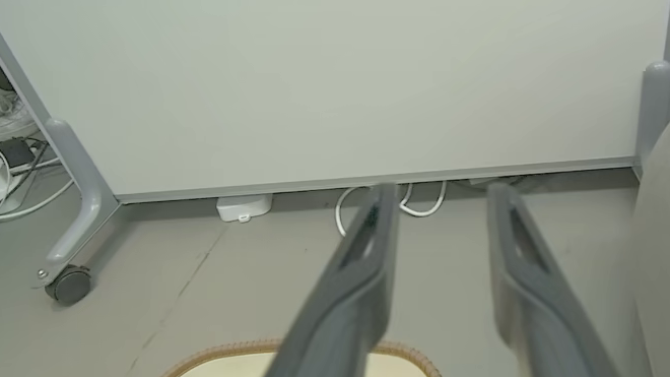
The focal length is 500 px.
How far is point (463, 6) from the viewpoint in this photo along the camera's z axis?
630 mm

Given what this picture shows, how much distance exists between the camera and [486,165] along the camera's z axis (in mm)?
776

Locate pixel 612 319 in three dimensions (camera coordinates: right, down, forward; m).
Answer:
(0.354, 0.172, 0.584)

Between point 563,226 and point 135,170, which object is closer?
point 563,226

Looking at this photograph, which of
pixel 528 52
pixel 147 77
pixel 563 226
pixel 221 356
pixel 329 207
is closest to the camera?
pixel 221 356

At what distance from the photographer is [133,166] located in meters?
0.943

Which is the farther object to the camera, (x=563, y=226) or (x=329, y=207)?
(x=329, y=207)

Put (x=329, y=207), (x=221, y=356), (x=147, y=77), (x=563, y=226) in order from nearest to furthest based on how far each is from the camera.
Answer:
(x=221, y=356), (x=563, y=226), (x=147, y=77), (x=329, y=207)

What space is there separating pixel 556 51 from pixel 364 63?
27.3 cm

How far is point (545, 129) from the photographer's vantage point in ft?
2.333

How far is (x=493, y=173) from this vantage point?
78.1 cm

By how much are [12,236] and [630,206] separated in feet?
3.888

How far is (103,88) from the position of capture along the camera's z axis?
2.795ft

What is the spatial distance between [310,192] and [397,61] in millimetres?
366

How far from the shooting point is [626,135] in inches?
26.95

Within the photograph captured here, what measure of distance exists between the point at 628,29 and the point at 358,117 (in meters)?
0.410

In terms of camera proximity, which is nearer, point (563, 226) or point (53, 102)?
point (563, 226)

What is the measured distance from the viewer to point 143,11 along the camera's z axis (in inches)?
29.55

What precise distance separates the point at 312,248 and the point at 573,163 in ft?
1.487

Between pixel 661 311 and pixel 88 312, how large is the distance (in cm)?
83.4

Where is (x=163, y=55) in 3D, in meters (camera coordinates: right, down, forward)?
(-0.246, -0.196, 0.787)

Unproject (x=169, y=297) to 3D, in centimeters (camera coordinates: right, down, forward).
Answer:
(-25.6, 17.1, 85.7)

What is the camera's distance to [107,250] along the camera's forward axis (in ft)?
3.288
